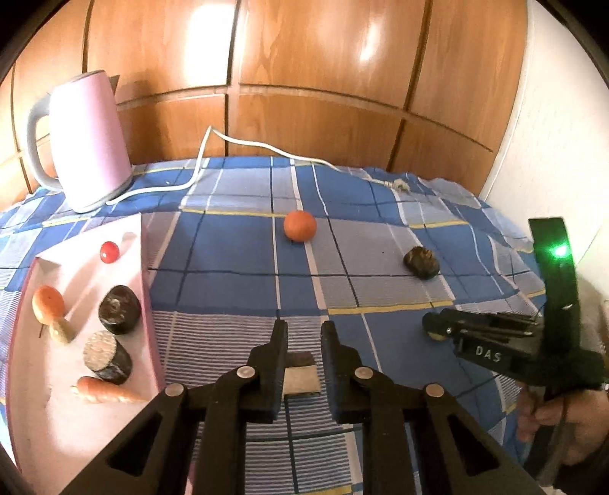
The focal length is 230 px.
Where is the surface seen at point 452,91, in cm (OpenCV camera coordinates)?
(37.0, -42.9, 36.4)

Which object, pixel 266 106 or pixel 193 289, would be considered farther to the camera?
pixel 266 106

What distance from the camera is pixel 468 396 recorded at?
0.151m

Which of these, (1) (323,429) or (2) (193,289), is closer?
(1) (323,429)

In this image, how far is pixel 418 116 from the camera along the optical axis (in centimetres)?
42.7

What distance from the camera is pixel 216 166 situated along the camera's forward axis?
0.404m

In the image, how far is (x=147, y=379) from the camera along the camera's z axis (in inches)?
5.20

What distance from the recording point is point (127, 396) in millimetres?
117

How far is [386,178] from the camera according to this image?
485 mm

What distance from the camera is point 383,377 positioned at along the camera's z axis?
0.242ft

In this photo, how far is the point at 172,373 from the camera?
14.4 centimetres

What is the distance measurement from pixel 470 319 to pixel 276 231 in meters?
0.236

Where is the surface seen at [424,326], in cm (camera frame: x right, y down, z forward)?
(11.6, 5.8, 19.7)

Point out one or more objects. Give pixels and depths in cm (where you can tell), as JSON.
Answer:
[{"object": "dark wrinkled fruit", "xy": [421, 261], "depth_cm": 25.9}, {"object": "orange fruit", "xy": [300, 225], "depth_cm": 26.3}, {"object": "pink tray", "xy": [147, 301]}, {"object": "small red fruit", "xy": [109, 251], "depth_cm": 19.2}, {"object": "dark stubby cylinder", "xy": [301, 375], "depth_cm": 14.8}, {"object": "carrot", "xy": [105, 392]}]

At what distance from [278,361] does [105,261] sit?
23.8 centimetres

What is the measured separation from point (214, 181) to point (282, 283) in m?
0.246

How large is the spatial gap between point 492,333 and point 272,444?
167 mm

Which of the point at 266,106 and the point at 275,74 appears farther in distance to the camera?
the point at 266,106
